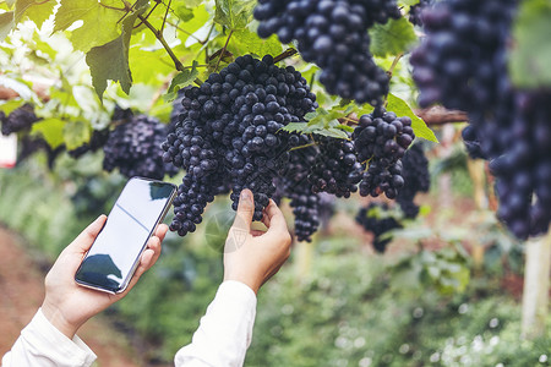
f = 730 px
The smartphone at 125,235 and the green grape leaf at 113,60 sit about 0.207 meters from each other.
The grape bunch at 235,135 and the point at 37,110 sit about 0.494 meters from each other.
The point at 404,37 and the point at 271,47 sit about 0.230 meters from each other.
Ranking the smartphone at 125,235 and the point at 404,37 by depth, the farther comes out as the smartphone at 125,235.
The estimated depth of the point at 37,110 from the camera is 1.117 meters.
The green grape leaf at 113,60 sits 0.771 meters from the camera.
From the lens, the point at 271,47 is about 0.819 meters away.
